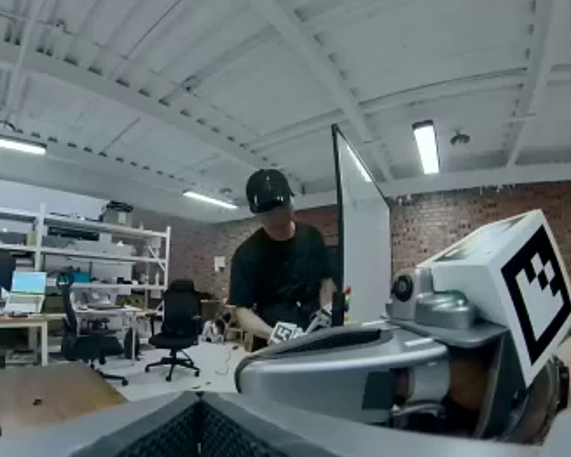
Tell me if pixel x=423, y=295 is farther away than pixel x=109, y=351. no
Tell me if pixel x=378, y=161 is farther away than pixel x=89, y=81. yes
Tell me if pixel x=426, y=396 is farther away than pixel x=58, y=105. no
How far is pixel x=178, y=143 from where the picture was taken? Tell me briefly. In this image, the depth of pixel x=178, y=143 is roughly 3.32 m.
